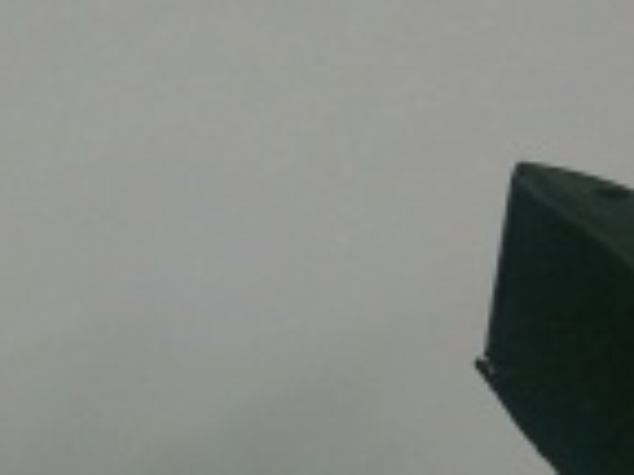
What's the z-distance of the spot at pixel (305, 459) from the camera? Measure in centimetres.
17.6 cm
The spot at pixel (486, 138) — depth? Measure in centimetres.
24.7 cm
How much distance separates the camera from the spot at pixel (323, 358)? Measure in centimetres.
19.3 cm
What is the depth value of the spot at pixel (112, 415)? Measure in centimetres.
17.6 cm
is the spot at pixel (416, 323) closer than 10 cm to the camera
no
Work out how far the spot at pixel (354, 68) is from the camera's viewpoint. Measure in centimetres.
26.1 cm
